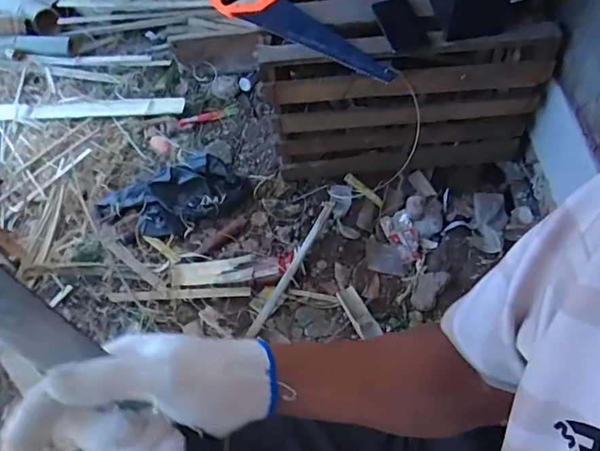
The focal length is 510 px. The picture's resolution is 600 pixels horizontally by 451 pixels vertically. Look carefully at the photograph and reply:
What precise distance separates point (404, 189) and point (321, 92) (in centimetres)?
34.7

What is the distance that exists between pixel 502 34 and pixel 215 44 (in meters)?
0.725

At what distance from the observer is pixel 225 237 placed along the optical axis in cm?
118.2

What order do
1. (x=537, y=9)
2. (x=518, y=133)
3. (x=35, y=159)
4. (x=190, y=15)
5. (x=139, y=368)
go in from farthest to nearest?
1. (x=190, y=15)
2. (x=35, y=159)
3. (x=518, y=133)
4. (x=537, y=9)
5. (x=139, y=368)

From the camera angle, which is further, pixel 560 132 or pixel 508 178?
pixel 508 178

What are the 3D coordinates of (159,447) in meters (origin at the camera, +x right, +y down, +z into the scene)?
(-0.091, 0.145, 0.335)

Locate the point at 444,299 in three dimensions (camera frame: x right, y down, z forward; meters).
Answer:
(0.307, 0.156, 1.088)

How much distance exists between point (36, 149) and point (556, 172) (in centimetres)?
129.9

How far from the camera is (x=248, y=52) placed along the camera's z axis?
138.3cm

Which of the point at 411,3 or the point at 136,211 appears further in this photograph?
the point at 136,211

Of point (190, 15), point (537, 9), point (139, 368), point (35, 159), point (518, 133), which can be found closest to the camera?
point (139, 368)

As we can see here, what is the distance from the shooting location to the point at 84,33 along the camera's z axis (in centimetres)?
160.1

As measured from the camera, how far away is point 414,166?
1.214 m

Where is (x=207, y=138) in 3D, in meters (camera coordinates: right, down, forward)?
(-0.247, -0.231, 1.370)

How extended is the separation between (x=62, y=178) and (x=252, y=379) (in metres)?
1.132

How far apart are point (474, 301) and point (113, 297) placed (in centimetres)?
94.1

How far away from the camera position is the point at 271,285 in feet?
3.705

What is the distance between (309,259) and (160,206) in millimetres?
376

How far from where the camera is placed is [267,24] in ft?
3.350

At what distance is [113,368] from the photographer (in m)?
0.313

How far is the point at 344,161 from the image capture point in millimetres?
1199

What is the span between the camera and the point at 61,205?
1268 millimetres
